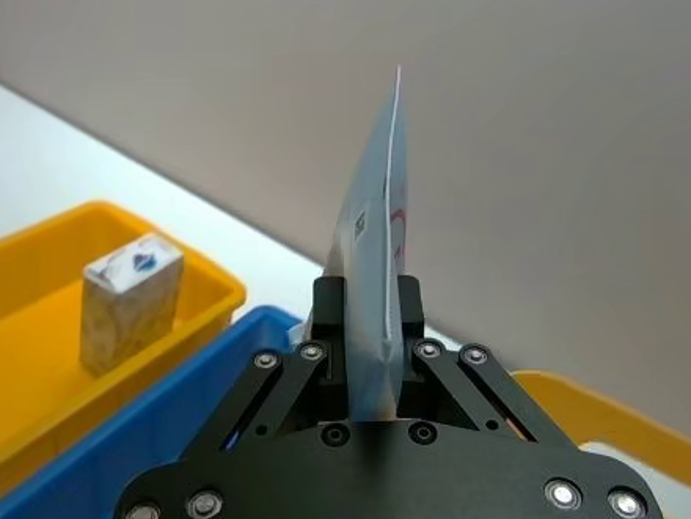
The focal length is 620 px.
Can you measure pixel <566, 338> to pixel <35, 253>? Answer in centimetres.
That's roughly 42.6 cm.
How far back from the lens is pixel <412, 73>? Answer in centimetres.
About 46.5 cm.
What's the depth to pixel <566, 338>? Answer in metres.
That's 0.489 m.
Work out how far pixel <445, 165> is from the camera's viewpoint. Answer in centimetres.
Estimated at 48.2 cm.
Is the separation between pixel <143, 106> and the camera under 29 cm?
nope
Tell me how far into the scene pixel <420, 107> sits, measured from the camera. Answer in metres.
The camera is 0.473 m from pixel <420, 107>.
